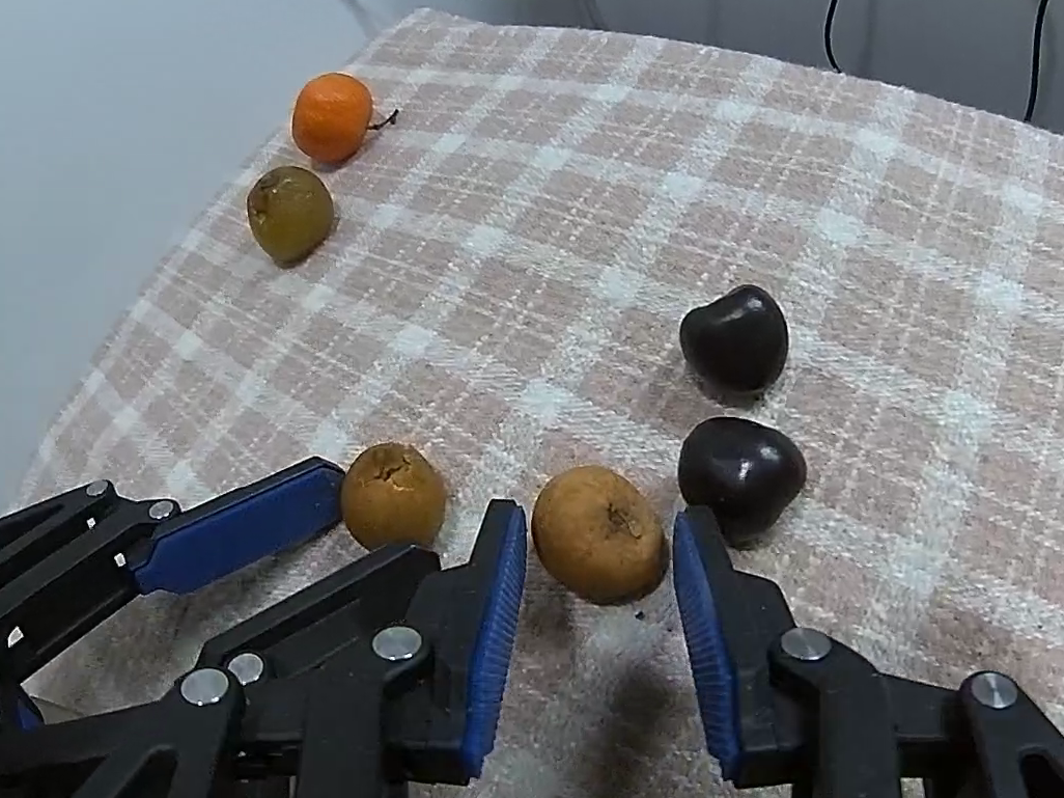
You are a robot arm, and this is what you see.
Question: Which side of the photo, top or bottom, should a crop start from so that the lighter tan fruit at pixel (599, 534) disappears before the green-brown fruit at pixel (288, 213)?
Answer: bottom

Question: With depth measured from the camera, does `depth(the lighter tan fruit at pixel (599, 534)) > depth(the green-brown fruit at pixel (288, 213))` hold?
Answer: no

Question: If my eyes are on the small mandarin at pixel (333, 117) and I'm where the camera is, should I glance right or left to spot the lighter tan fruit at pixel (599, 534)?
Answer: right

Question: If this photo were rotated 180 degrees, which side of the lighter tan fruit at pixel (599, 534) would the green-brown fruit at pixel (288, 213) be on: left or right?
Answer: right

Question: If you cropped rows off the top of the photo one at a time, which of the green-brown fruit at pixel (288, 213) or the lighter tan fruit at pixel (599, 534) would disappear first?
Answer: the green-brown fruit

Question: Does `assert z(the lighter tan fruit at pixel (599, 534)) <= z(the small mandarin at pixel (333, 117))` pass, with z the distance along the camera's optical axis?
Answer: yes

